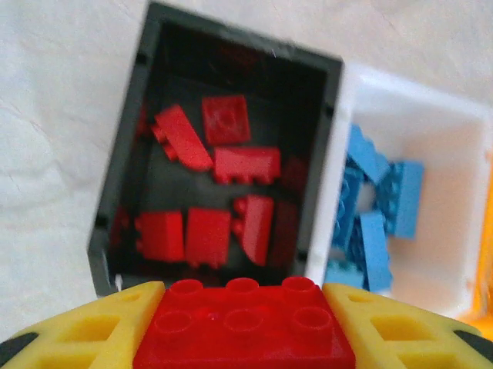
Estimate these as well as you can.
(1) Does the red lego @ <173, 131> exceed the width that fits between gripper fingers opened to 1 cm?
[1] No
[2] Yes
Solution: [2] Yes
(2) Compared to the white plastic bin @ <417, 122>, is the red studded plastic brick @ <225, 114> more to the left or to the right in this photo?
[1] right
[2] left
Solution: [2] left
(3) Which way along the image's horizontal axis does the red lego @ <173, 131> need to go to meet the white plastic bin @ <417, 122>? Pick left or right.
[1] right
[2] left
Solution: [1] right
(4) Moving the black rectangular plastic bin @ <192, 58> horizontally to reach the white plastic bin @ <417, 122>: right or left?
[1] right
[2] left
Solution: [1] right
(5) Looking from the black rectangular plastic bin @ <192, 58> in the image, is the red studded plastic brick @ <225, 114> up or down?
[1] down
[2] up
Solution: [1] down
